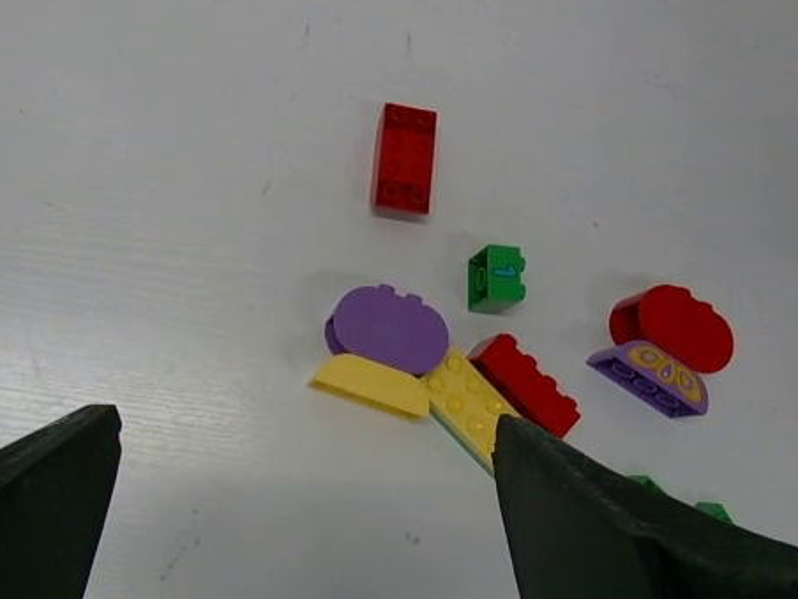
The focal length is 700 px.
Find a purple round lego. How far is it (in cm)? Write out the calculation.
Pixel: (383, 326)
Opposite edges: (333, 311), (447, 342)
Size in pixels = sqrt((447 - 333)**2 + (342 - 311)**2) = 118 px
Real size ~ 6.3 cm
Depth = focal length * real size / size in pixels = 700 * 6.3 / 118 = 37.4 cm
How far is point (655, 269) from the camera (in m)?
0.433
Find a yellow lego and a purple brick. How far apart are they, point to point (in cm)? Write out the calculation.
Yellow lego: at (468, 405), depth ~ 37.8 cm
Purple brick: at (641, 368), depth ~ 38.6 cm
Gap in the image plane ~ 10.1 cm
Depth gap = 38.6 - 37.8 = 0.8 cm
Distance = sqrt(gap in the image plane**2 + depth gap**2) = sqrt(10.1**2 + 0.8**2) = 10.1 cm
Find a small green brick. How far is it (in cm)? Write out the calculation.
Pixel: (496, 288)
Opposite edges: (496, 246), (496, 311)
Size in pixels = 311 - 246 = 65 px
Real size ~ 3.7 cm
Depth = focal length * real size / size in pixels = 700 * 3.7 / 65 = 39.8 cm
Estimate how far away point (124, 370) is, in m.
0.369
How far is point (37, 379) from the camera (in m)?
0.361
